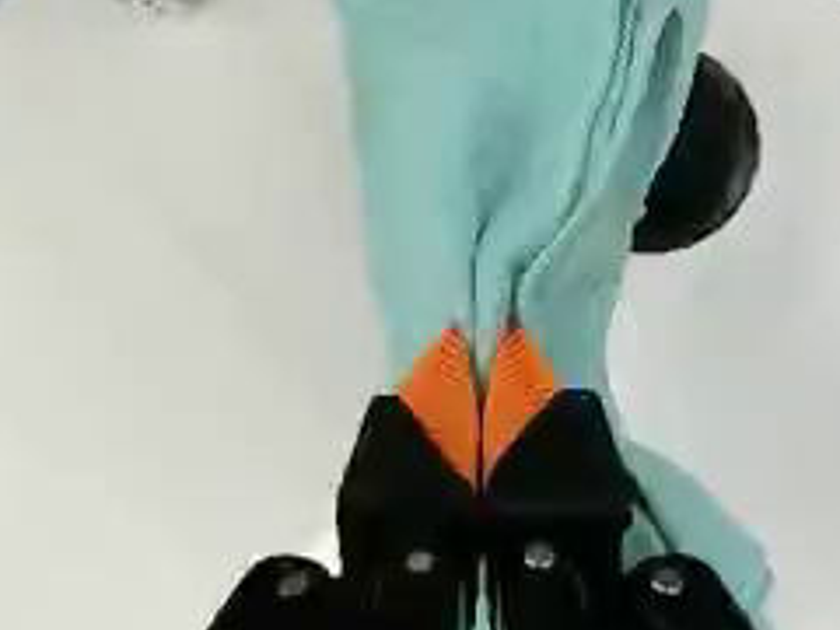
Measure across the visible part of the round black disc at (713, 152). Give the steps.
Physical span ≈ 7.3 cm
Edge pixels: (677, 249), (740, 83)
Apparent span = sqrt((740 - 677)^2 + (249 - 83)^2) = 178 px
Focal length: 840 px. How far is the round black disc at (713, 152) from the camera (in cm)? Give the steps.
Distance = focal length * physical span / apparent span = 840 * 7.3 / 178 = 34.4 cm
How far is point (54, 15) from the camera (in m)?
0.486
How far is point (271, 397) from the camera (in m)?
0.407
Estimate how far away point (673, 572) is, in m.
0.126
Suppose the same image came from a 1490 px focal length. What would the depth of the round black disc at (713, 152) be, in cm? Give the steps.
Distance = focal length * physical span / apparent span = 1490 * 7.3 / 178 = 61.1 cm
